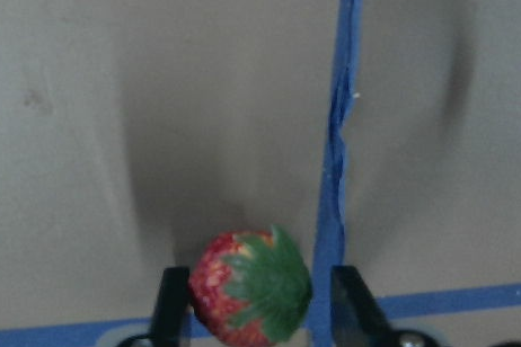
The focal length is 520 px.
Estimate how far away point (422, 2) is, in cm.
14.2
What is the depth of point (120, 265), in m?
0.160
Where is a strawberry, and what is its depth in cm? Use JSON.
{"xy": [249, 283], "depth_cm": 13.9}
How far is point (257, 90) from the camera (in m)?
0.145
